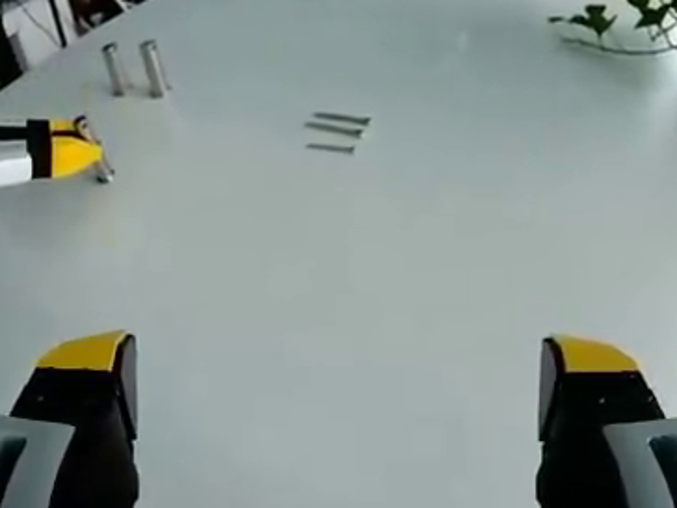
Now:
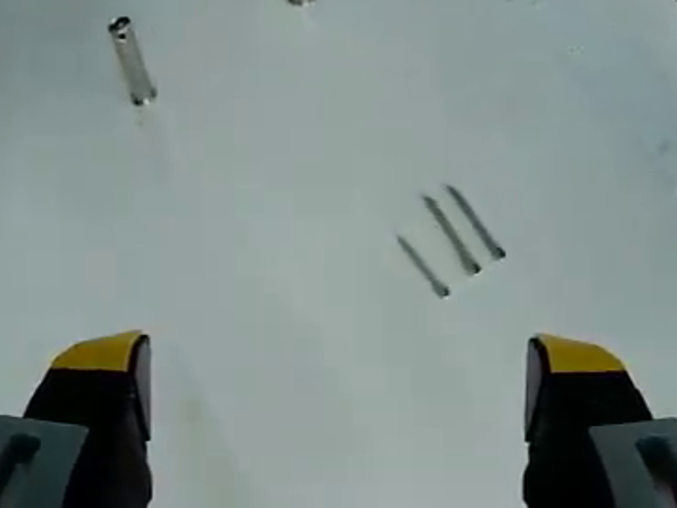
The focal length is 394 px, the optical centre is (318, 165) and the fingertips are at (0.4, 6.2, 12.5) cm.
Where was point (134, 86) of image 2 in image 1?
[98, 170]
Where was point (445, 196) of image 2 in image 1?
[319, 118]
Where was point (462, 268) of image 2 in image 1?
[351, 136]
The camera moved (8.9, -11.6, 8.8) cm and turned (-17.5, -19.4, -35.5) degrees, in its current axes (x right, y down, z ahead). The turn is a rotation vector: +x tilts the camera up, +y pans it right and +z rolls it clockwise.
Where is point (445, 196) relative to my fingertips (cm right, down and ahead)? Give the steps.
Match in image 1: (319, 118)
Lens distortion: small
With the camera's turn undone = (319, 118) rotated by (17.5, 19.4, 35.5) degrees = (529, 42)
Parallax in y = 42 - 196 = -154 px
Pixels from centre = 42 - 165 = -123 px
Depth = (focal length × move down - pixels from centre × move ahead) / parallax = (394 × (-11.6) - (-123) × 8.8) / (-154) = (-4570.4 - (-1082.4)) / (-154) = -3488 / (-154) = 22.6 cm
Right of the camera ≈ 7.6 cm
Down from the camera ≈ 1.8 cm
From the fingertips = (right, down, depth) - fingertips = (7.6, 1.8, 22.6) - (0.4, 6.2, 12.5) = (7.2, -4.4, 10.1) cm
Between the fingers? no
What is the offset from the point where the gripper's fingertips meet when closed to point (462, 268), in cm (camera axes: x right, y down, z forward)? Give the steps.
Match in image 1: (351, 136)
Lens distortion: small
With the camera's turn undone = (351, 136) rotated by (17.5, 19.4, 35.5) degrees = (547, 81)
Parallax in y = 81 - 268 = -187 px
Pixels from centre = 81 - 165 = -84 px
Depth = (focal length × move down - pixels from centre × move ahead) / parallax = (394 × (-11.6) - (-84) × 8.8) / (-187) = (-4570.4 - (-739.2)) / (-187) = -3831.2 / (-187) = 20.5 cm
Right of the camera ≈ 8.1 cm
Down from the camera ≈ 5.8 cm
From the fingertips = (right, down, depth) - fingertips = (8.1, 5.8, 20.5) - (0.4, 6.2, 12.5) = (7.7, -0.4, 8.0) cm
Between the fingers? no
